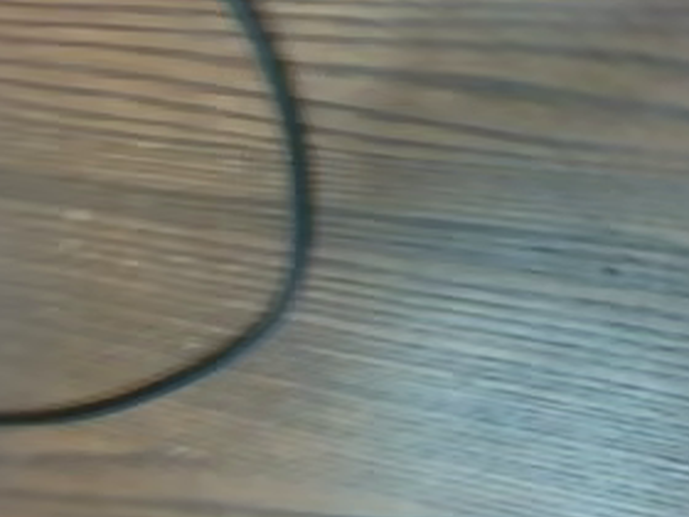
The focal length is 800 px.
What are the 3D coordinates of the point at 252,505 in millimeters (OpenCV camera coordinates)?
(-29, 79, 252)

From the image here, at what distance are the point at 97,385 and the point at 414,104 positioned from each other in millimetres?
141

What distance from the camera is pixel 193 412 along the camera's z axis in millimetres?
245

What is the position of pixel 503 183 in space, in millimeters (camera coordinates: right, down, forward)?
(36, -17, 183)

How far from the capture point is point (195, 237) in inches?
8.59

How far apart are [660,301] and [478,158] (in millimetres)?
53

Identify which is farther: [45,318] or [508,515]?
[45,318]

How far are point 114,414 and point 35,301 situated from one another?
0.143 ft

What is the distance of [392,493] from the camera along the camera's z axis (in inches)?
9.08

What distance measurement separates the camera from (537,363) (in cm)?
19.8

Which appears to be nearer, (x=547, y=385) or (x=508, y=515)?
(x=547, y=385)

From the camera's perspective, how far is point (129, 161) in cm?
21.6

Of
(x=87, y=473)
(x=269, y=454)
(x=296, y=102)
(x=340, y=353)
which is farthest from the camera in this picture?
(x=87, y=473)

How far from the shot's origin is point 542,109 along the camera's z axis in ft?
0.57

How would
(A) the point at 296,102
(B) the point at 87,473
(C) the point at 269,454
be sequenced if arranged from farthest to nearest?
(B) the point at 87,473
(C) the point at 269,454
(A) the point at 296,102

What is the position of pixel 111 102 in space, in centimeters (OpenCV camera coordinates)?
(-6.0, -4.0, 21.0)

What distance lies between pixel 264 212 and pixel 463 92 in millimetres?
61

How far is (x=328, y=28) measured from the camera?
0.18 meters

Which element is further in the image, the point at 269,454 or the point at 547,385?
the point at 269,454

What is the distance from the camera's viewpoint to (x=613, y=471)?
20.2 centimetres

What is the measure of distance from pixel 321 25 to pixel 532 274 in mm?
76

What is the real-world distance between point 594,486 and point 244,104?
133 mm

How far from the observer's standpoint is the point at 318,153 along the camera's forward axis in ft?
0.64
